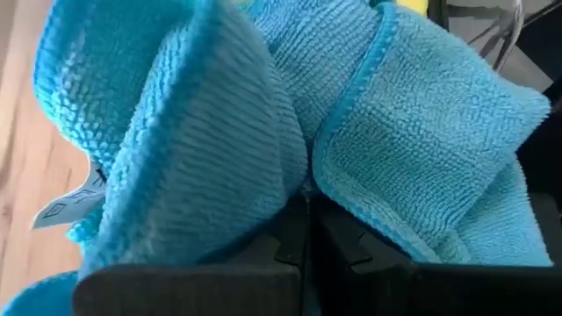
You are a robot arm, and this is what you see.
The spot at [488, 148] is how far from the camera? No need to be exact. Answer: 86 millimeters
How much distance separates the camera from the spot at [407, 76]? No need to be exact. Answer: 87 millimeters
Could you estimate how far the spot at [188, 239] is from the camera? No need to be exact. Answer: 67 millimeters
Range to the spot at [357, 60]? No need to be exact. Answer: 85 millimeters
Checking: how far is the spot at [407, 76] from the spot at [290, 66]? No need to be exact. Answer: 36 millimeters
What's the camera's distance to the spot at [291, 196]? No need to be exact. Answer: 87 millimeters
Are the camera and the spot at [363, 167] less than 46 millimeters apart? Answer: no
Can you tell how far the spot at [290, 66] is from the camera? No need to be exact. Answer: 83 millimeters
